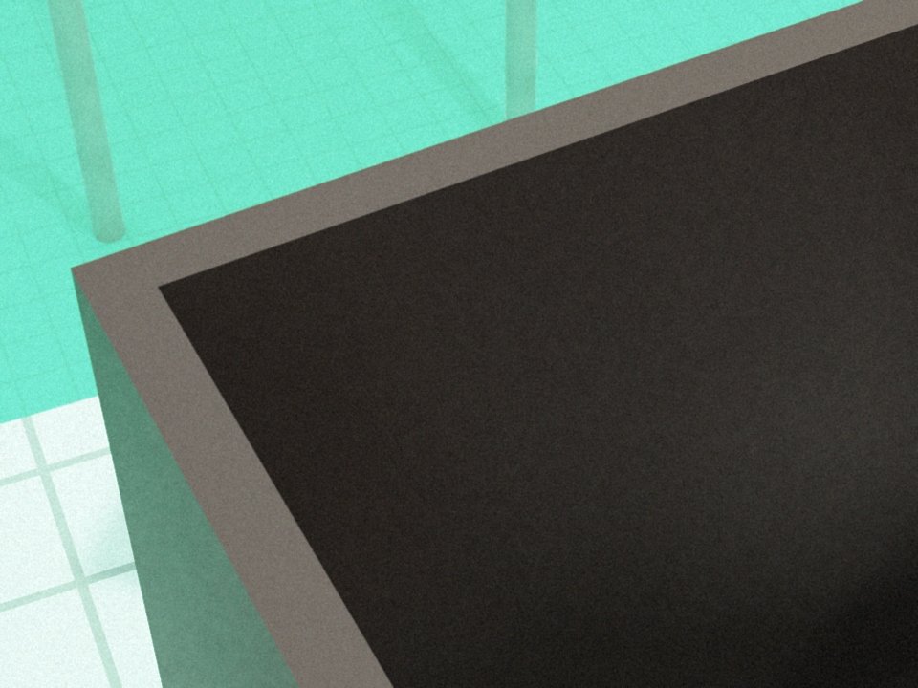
Relative to the camera, the point at (x=32, y=15) is deeper than the point at (x=901, y=635) by 1.45 m.
The straight-line distance between the point at (x=32, y=15) and the point at (x=660, y=461) is 1.66 m.
The additional distance from the camera to the point at (x=643, y=509), beyond the point at (x=666, y=138), is 0.07 m.
The depth at the point at (x=660, y=461) is 0.39 m.
By my estimate, the point at (x=644, y=63) is 1.87 m from the camera.
Going straight from the point at (x=666, y=138) to the point at (x=643, y=509) covers 0.10 m.
